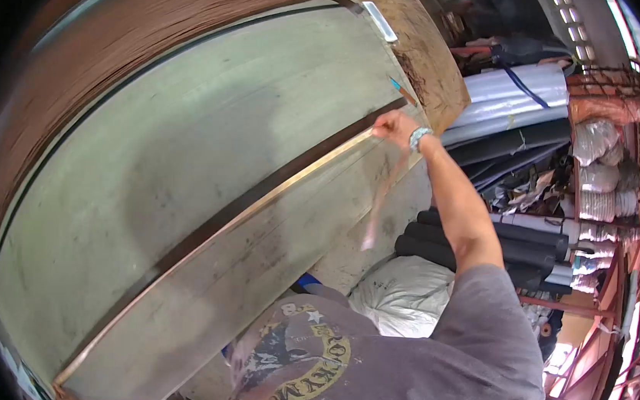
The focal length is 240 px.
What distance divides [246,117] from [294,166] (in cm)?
14.9

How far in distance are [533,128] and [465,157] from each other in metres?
0.89

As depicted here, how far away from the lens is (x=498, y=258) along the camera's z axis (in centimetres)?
26.9

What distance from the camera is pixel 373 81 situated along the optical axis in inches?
24.01

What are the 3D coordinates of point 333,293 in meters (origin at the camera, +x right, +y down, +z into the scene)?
(0.034, 0.233, 0.558)

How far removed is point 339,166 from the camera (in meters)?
0.56

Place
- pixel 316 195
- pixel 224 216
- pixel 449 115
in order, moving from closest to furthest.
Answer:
1. pixel 224 216
2. pixel 316 195
3. pixel 449 115

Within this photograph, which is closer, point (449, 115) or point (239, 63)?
point (239, 63)

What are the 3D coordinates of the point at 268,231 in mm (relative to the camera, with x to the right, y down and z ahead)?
(-106, 63, 469)

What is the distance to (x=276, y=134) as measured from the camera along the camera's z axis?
1.560 feet

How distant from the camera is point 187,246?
15.18 inches

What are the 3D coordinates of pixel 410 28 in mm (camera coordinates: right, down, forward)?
(379, -759, 770)

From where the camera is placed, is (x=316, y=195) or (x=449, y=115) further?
(x=449, y=115)

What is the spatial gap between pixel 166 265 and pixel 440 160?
53.5 centimetres

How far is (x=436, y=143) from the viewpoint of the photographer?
39.3 centimetres

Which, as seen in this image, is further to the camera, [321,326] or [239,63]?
[239,63]

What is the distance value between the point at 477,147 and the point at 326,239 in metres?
2.23

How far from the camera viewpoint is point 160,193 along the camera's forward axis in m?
0.36

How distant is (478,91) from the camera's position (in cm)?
157.2

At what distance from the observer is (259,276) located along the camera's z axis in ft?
1.49

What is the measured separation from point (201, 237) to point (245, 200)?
0.11 metres

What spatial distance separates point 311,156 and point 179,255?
1.149ft

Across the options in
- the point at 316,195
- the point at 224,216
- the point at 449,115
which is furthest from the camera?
the point at 449,115
